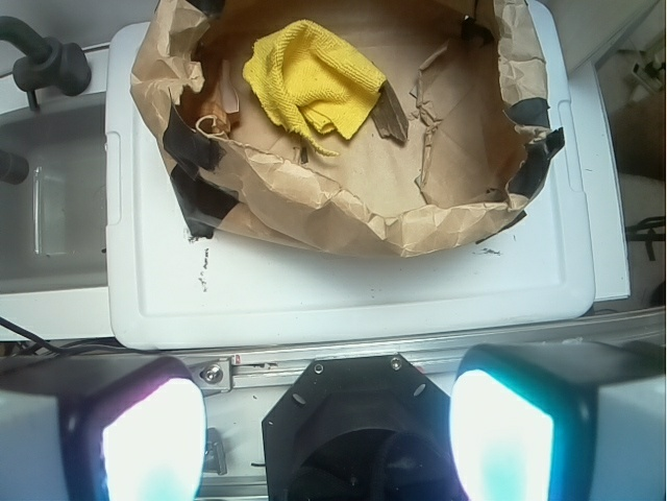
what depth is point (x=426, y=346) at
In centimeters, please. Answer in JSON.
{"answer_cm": 27.9}

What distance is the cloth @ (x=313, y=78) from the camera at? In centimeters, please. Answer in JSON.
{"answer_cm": 26.4}

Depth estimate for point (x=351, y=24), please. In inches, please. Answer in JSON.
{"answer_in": 11.1}

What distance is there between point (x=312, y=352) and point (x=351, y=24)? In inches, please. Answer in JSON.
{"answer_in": 10.9}

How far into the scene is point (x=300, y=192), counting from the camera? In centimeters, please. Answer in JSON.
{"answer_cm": 17.9}

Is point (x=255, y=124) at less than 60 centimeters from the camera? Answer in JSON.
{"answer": true}

